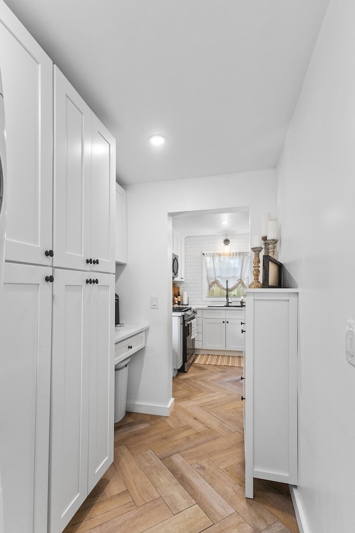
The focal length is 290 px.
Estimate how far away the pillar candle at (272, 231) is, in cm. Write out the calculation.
Opposite edges: (272, 219), (272, 239)
Physical size ≈ 15.2 cm
Size in pixels = 239 - 219 = 20 px
Depth = focal length * physical size / size in pixels = 290 * 15.2 / 20 = 220.4 cm
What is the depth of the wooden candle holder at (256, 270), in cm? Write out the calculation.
Opposite edges: (256, 246), (255, 288)
Physical size ≈ 30.6 cm
Size in pixels = sqrt((256 - 255)^2 + (288 - 246)^2) = 42 px
Depth = focal length * physical size / size in pixels = 290 * 30.6 / 42 = 211.3 cm
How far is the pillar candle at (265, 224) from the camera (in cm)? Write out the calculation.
Opposite edges: (266, 212), (265, 236)
Physical size ≈ 18.9 cm
Size in pixels = sqrt((266 - 265)^2 + (236 - 212)^2) = 24 px
Depth = focal length * physical size / size in pixels = 290 * 18.9 / 24 = 228.4 cm
